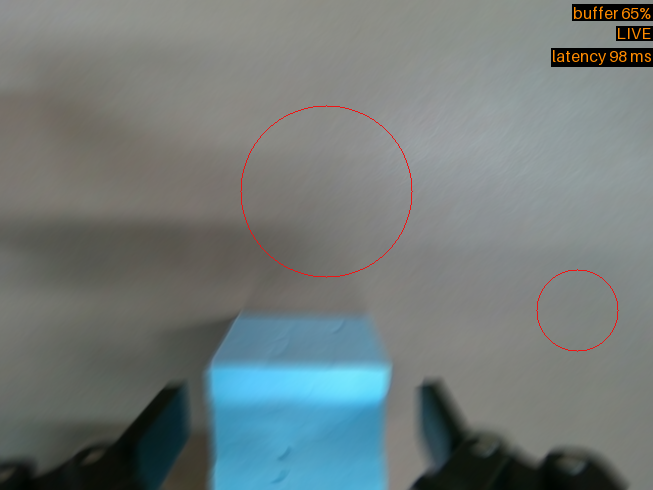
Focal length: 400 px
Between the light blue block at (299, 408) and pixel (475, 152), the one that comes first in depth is the light blue block at (299, 408).
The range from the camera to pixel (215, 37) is 17.0 cm.
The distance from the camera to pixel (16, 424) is 18.7 cm.
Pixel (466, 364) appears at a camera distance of 19.3 cm.
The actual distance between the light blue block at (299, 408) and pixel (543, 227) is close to 14.0 cm.
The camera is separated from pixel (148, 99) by 17.2 cm.
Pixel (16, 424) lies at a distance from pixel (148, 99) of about 16.5 cm.
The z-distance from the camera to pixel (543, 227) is 18.6 cm.
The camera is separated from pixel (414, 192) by 18.2 cm.
